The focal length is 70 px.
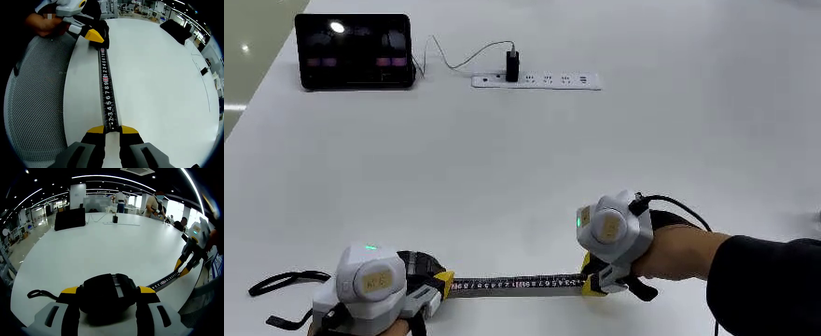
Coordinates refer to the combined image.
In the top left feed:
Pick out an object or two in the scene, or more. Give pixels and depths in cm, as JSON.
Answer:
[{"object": "blade", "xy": [106, 80], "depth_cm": 14.0}]

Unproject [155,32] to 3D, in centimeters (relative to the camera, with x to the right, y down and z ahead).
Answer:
(23.1, -29.8, 25.7)

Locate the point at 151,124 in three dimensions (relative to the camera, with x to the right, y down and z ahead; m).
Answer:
(0.077, 0.070, 0.121)

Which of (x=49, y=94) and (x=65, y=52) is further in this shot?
(x=65, y=52)

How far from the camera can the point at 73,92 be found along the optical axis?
151 millimetres

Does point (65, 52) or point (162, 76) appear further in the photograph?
point (65, 52)

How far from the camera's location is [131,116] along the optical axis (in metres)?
0.130

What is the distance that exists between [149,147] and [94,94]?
0.427 ft

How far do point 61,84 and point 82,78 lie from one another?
0.261 feet

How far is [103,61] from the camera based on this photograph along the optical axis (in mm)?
160

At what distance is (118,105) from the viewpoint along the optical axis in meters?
0.138

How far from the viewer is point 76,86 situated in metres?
0.156

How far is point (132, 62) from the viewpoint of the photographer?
17.5 cm

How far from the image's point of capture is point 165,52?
195 mm

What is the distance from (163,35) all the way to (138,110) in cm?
42.6

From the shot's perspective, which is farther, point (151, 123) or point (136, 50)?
point (136, 50)

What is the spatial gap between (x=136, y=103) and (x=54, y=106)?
19.1 cm

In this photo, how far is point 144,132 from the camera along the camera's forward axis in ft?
0.379
